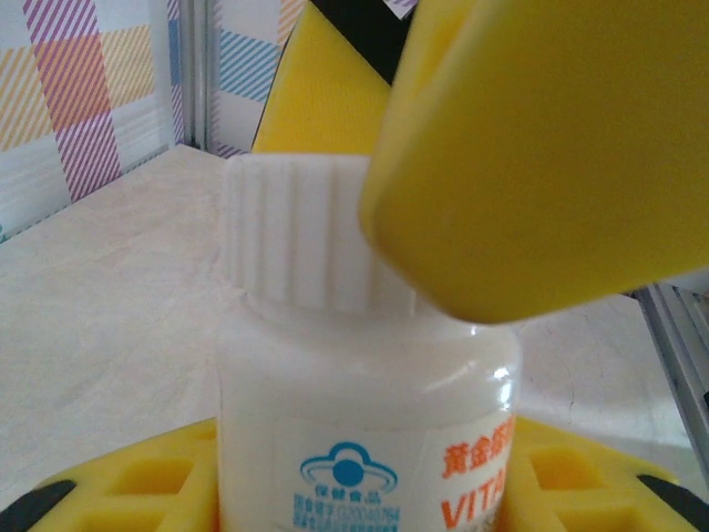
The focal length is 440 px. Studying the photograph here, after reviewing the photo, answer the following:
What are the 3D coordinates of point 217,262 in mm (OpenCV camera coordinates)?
(-144, -6, 480)

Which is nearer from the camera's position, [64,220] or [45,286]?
[45,286]

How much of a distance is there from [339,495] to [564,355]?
0.492 meters

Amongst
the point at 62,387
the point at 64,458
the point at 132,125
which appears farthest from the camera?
the point at 132,125

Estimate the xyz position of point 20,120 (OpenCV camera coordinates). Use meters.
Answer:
(-0.327, -0.147, 0.429)

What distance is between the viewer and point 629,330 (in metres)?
0.531

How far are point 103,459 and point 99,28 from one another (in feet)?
1.865

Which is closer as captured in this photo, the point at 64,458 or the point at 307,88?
the point at 307,88

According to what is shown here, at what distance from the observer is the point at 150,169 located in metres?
0.599

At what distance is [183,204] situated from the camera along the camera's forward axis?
21.67 inches

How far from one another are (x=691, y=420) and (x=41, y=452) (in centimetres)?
58.3

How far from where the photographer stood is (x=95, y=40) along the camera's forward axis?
0.484 meters

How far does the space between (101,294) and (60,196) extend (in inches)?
6.89

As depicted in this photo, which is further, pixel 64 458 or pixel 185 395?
pixel 185 395

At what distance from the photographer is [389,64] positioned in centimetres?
10.9

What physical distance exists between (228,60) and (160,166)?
0.194 metres

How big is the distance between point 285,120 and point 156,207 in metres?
0.486

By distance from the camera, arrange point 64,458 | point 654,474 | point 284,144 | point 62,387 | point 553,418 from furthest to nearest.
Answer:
1. point 553,418
2. point 62,387
3. point 64,458
4. point 284,144
5. point 654,474

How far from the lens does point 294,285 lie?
5.0 cm

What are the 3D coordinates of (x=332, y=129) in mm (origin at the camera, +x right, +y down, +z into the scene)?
(-4, -33, 104)

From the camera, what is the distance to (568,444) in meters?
0.069

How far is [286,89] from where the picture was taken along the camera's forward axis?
0.102 m

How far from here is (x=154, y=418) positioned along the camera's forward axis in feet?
1.077
